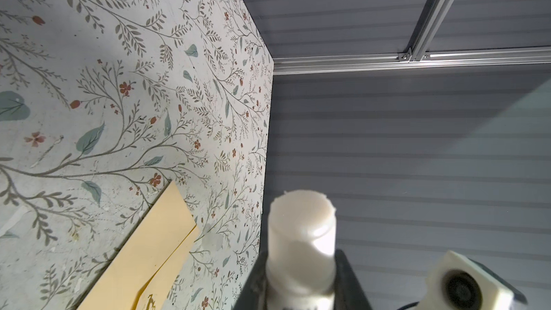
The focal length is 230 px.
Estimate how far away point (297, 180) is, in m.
0.71
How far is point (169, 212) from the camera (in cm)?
30.3
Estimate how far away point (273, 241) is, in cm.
7.3
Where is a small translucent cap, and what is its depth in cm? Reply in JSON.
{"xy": [301, 267], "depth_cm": 7.1}
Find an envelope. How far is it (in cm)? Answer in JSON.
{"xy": [119, 309], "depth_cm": 23.5}
